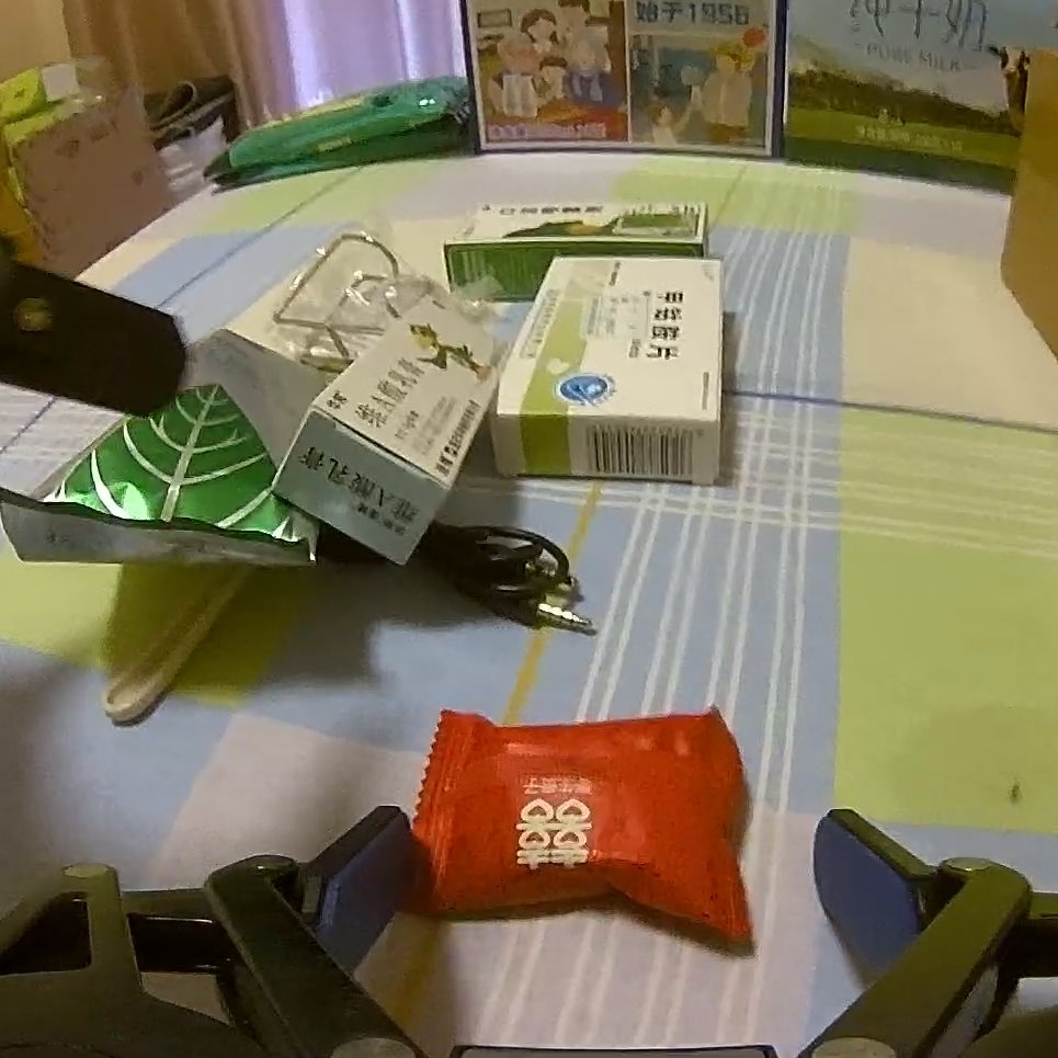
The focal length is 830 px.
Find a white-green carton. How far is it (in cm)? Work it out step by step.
Position in the image: (611, 384)
Edge pixels: (506, 365), (722, 371)
Apparent size = √((722 - 506)² + (371 - 365)²) = 216 px
Actual size ≈ 7.1 cm
Distance = focal length · actual size / apparent size = 830 · 7.1 / 216 = 27.3 cm
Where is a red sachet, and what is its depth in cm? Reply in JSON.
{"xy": [635, 805], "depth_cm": 15.0}
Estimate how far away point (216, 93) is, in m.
1.20
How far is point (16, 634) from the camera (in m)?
0.22
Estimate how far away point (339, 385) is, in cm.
18.8
